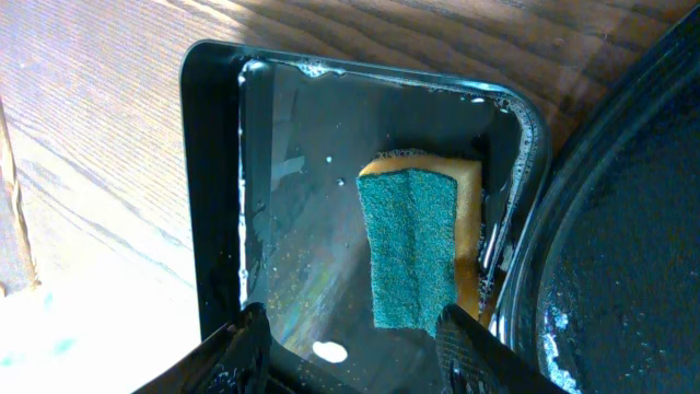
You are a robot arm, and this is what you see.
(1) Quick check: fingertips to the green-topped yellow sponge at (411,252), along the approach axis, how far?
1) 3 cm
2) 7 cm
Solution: 2) 7 cm
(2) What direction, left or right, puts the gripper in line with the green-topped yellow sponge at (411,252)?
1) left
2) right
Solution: 2) right
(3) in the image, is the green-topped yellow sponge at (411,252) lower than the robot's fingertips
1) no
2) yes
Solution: 1) no
